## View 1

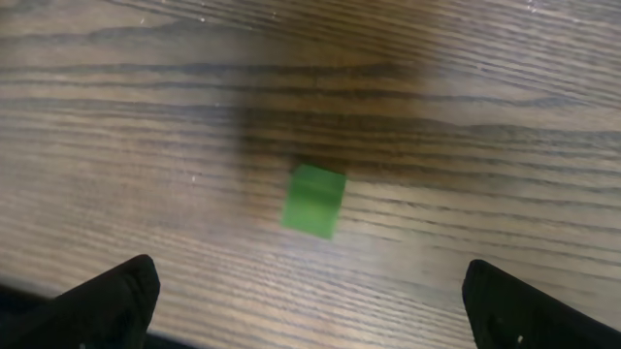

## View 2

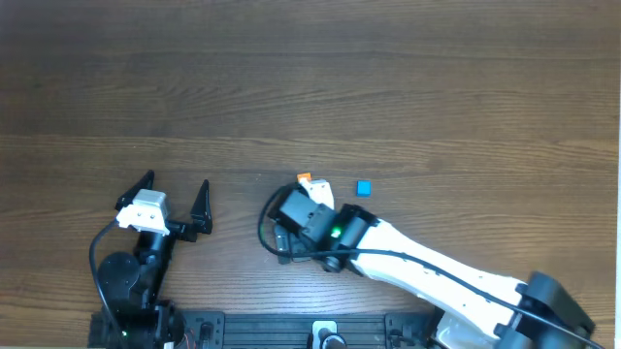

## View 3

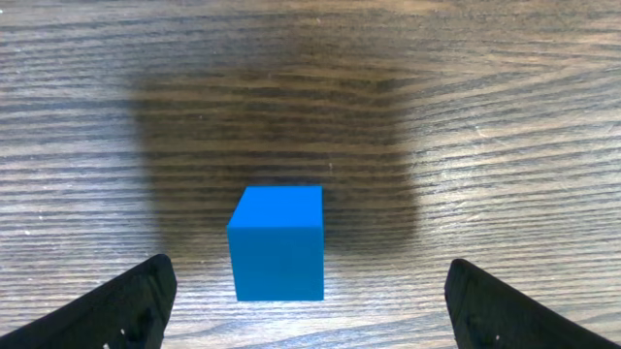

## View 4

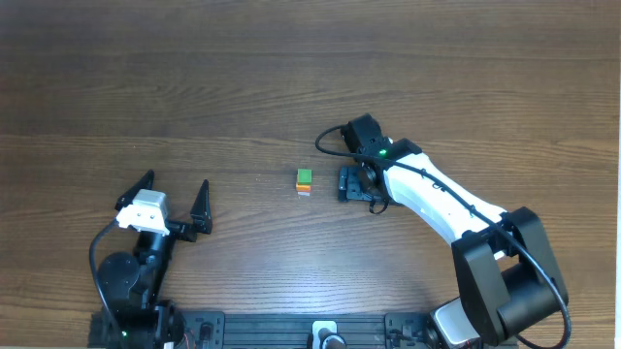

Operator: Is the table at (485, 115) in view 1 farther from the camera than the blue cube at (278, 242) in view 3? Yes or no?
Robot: yes
